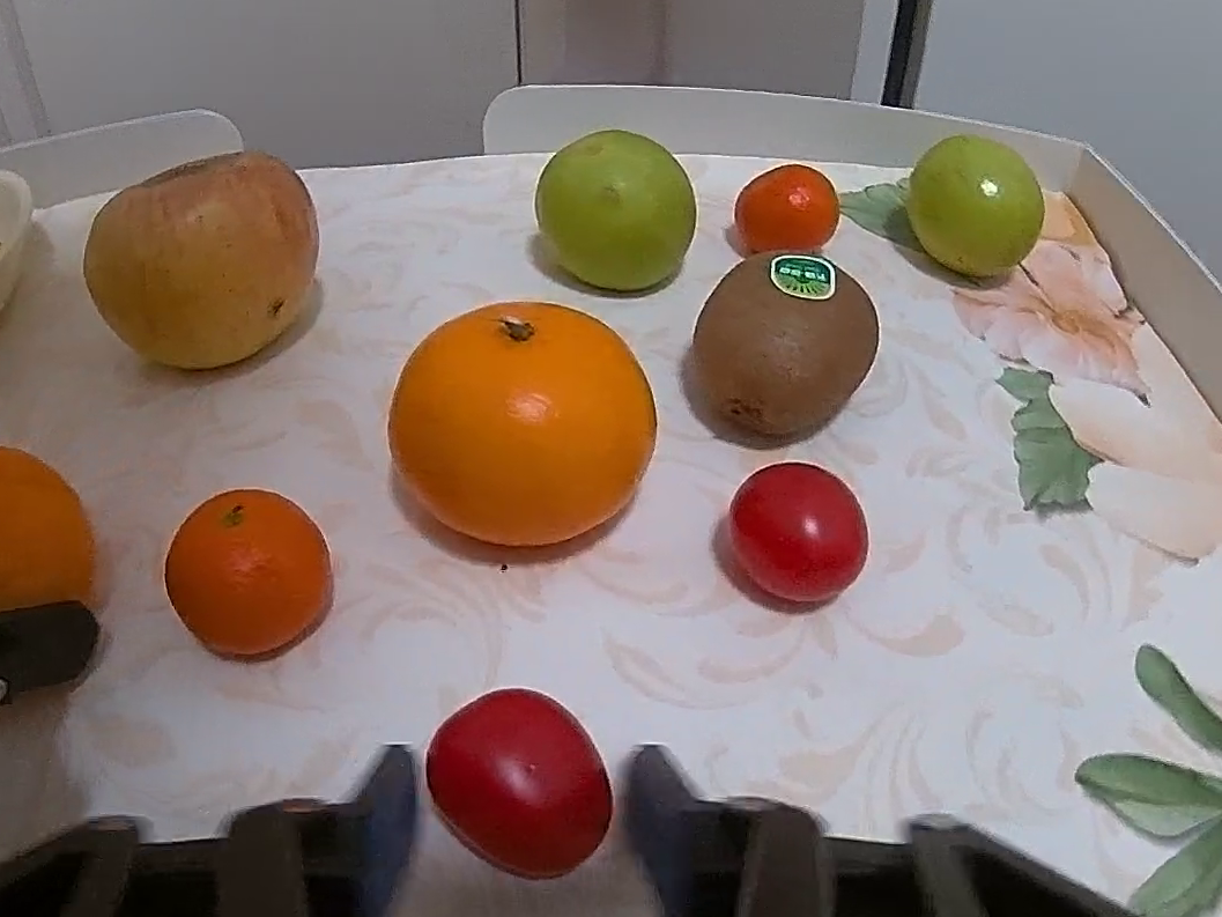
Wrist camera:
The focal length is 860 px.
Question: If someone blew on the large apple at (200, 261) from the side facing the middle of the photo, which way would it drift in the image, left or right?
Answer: left

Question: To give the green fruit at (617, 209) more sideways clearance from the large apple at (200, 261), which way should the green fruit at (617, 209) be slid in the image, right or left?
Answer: right

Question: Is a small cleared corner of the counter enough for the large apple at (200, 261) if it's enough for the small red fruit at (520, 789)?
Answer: no

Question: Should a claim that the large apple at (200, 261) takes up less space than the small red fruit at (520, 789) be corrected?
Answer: yes

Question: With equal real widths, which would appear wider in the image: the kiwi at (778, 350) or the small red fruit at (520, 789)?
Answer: the small red fruit

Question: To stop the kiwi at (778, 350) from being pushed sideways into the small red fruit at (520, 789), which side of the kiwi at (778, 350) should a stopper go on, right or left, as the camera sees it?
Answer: left

